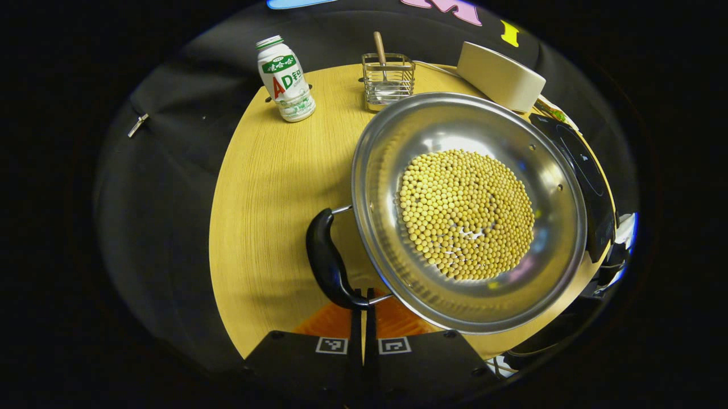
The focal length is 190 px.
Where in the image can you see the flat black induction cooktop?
[586, 176]

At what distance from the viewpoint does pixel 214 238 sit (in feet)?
0.605

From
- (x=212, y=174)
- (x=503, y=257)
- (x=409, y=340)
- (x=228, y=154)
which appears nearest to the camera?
(x=409, y=340)

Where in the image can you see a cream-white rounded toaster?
[500,76]

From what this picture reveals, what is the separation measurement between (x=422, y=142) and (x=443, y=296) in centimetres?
19.0

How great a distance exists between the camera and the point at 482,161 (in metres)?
0.201

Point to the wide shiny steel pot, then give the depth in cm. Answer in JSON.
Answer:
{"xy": [470, 211], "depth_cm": 18.1}

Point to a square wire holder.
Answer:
(388, 81)

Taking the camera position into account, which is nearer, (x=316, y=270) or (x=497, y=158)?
(x=316, y=270)

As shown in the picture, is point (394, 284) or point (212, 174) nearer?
point (394, 284)

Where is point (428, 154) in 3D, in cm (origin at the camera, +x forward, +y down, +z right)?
(20.7, -7.4, 7.4)

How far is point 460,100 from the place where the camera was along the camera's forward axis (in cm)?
15.8

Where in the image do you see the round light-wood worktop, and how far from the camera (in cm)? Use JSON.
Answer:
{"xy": [267, 193], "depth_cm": 21.3}

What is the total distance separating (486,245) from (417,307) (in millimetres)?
122

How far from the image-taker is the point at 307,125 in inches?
10.44

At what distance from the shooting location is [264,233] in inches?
7.57

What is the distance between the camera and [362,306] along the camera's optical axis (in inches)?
4.10

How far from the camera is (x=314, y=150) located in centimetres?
24.1

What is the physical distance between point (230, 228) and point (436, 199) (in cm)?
25.7

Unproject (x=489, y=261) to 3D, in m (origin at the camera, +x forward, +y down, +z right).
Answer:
(0.158, 0.064, 0.130)

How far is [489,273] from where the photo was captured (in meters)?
0.153

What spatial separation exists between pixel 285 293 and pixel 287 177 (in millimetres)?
163
